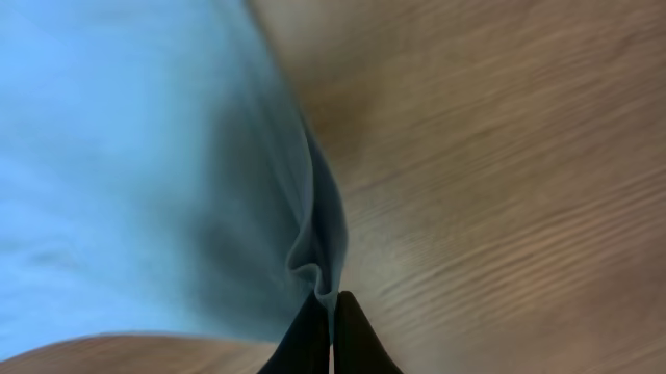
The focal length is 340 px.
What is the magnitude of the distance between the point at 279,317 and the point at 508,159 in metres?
0.215

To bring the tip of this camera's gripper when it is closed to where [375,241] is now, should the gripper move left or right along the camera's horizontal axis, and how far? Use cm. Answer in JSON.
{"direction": "right", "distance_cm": 3.5}

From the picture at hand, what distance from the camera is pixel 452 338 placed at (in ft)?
1.003

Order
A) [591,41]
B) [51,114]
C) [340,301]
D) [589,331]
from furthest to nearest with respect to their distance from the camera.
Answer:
[589,331]
[591,41]
[51,114]
[340,301]

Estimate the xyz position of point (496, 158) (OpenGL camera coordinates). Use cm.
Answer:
(12.3, 2.0, -24.7)

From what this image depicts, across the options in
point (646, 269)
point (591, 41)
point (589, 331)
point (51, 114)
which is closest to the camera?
point (51, 114)

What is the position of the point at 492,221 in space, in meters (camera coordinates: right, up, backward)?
(0.129, -0.029, -0.266)

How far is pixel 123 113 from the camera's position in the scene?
0.207 meters

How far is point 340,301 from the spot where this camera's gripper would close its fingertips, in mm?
13

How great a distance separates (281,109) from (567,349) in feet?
1.165

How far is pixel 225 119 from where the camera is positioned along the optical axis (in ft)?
0.710

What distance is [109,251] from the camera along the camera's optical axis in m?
0.238

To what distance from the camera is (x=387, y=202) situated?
0.250 meters

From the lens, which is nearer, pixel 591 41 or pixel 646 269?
pixel 591 41

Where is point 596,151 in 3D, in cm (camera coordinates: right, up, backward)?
(20.3, 2.6, -25.4)

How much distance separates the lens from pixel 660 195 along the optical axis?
274mm

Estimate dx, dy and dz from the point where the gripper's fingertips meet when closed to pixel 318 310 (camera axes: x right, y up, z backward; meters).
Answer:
(-0.002, 0.006, 0.016)

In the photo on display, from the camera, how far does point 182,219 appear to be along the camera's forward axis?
0.236 meters

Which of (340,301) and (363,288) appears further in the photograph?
(363,288)

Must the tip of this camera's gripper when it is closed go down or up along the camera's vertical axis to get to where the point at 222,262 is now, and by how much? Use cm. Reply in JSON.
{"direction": "down", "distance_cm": 2.2}

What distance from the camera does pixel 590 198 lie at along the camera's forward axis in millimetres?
268

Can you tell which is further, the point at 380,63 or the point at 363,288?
the point at 363,288

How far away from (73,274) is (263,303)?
13.9 cm

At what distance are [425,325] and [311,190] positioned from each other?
166 mm

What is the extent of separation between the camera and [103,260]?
240 mm

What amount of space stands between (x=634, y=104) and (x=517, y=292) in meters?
0.171
